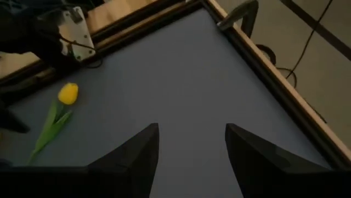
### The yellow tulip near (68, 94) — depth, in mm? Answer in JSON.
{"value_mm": 371}

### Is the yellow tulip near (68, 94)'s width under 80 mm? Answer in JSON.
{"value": true}

